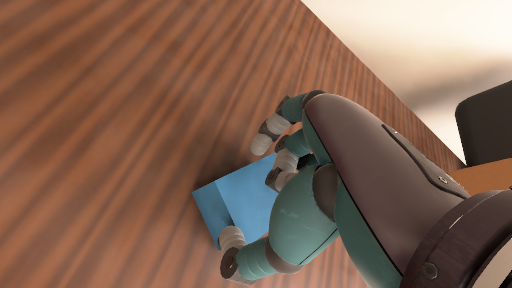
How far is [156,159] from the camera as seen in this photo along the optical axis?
20.0 cm

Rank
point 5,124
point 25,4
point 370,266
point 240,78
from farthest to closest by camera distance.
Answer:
1. point 240,78
2. point 25,4
3. point 5,124
4. point 370,266

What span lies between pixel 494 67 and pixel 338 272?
77.7cm

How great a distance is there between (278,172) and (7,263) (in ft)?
0.507

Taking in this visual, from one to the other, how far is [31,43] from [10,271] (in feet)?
0.473

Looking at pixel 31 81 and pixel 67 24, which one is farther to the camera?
pixel 67 24

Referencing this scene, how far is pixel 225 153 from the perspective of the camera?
0.239m

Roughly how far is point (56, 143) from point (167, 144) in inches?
2.80

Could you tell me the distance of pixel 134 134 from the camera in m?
0.197

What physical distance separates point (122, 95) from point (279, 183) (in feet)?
0.460

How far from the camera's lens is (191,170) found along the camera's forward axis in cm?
21.4

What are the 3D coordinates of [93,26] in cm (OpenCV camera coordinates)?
(-13.0, -9.4, 20.7)

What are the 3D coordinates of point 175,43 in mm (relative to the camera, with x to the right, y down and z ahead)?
(-77, -97, 249)

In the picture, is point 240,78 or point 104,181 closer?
point 104,181

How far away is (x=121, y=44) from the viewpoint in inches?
8.50

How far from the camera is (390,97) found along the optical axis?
51.2 centimetres

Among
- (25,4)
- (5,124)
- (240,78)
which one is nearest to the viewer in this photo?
(5,124)

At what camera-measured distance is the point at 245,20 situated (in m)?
0.325

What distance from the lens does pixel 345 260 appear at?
11.15 inches

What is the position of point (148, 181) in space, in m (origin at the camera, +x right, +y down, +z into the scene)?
(-0.079, 0.028, 0.191)

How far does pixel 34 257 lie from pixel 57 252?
0.010m

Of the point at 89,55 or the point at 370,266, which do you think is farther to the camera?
the point at 89,55

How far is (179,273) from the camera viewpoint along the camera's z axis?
18.2cm
